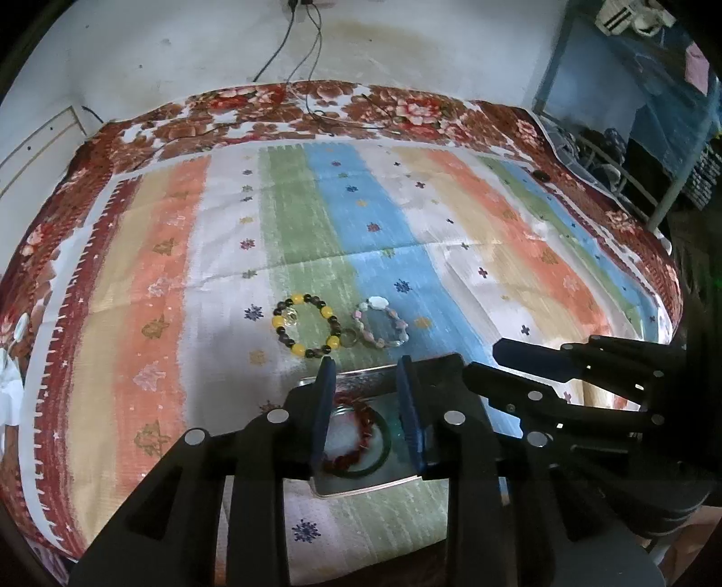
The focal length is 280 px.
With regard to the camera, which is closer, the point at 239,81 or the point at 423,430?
the point at 423,430

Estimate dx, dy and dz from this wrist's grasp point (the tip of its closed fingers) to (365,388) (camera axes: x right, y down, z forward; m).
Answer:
(0.000, 0.047, 0.112)

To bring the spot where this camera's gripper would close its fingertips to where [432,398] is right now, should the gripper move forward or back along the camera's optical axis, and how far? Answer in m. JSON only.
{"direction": "back", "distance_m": 0.042}

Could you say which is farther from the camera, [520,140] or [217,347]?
[520,140]

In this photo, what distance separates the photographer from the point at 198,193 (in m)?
0.424

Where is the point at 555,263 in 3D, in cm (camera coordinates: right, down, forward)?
(37.5, -6.8, 45.4)

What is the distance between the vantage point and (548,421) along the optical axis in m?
0.082

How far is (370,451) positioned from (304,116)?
874 mm

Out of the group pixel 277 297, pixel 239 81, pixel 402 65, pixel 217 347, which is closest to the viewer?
pixel 217 347

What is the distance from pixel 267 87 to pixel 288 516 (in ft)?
3.721

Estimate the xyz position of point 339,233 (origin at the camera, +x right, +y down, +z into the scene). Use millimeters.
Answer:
(-40, -95, 403)

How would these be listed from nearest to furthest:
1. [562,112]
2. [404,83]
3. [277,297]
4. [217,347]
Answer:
[217,347], [277,297], [404,83], [562,112]

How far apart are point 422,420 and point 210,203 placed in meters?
0.484

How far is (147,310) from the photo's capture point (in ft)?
0.891

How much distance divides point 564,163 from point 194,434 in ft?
4.810

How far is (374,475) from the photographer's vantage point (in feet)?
0.699

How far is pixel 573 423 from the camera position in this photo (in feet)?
0.244

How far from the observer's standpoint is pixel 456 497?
48 millimetres

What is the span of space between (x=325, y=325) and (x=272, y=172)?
364 millimetres

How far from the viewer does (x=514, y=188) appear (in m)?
0.651

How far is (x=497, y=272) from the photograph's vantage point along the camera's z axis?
1.350 feet

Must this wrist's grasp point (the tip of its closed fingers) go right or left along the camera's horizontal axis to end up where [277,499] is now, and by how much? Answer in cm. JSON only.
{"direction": "left", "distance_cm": 2.0}

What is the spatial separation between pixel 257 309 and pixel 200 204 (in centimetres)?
26.3

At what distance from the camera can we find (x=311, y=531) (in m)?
0.169

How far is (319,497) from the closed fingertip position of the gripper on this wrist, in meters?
0.101

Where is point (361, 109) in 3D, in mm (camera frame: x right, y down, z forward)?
(-16, -628, 775)

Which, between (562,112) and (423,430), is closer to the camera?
(423,430)
